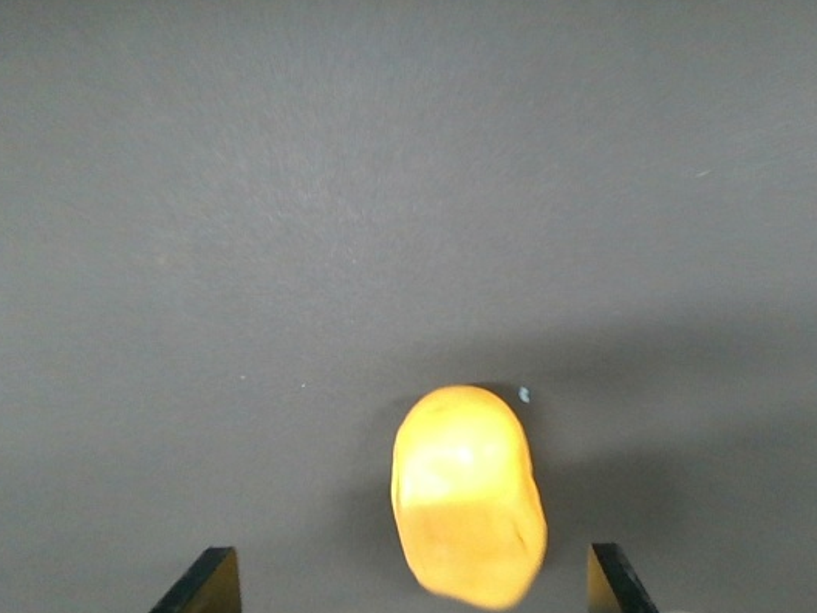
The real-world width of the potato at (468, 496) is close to 5.5 centimeters.
